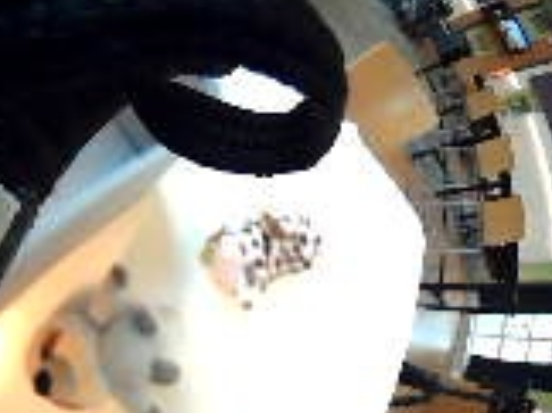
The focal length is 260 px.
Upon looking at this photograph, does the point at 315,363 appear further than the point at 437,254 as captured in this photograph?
No

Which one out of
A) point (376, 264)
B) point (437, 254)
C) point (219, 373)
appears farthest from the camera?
point (437, 254)

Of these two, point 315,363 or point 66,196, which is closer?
point 66,196

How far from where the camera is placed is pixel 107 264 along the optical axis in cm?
21.3

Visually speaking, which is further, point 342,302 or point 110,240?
point 342,302

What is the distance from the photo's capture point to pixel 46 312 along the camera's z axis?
15.9cm

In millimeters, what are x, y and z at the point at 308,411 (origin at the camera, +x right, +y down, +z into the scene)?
(78, 343, 363)

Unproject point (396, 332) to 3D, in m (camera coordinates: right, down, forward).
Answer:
(0.316, 0.288, 0.578)

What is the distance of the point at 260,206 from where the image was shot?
1.178 ft

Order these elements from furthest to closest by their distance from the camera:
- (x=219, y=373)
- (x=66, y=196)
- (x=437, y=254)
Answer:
(x=437, y=254)
(x=219, y=373)
(x=66, y=196)

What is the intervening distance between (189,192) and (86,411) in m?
0.27

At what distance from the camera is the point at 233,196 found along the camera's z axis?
334 millimetres

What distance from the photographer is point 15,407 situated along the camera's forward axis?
104 millimetres

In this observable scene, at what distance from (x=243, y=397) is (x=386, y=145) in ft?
3.19

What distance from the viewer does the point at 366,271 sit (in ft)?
1.68

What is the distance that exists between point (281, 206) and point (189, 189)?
0.464 ft

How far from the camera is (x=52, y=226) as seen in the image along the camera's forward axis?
0.08 m

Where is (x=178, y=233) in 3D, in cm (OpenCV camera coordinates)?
(-10.8, 2.8, 27.5)

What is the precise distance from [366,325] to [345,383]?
12.3 cm

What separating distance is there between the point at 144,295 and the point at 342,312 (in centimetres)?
35.1

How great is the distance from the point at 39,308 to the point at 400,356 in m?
0.76

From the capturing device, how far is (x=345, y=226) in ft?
1.59

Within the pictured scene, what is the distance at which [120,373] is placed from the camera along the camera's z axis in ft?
0.61
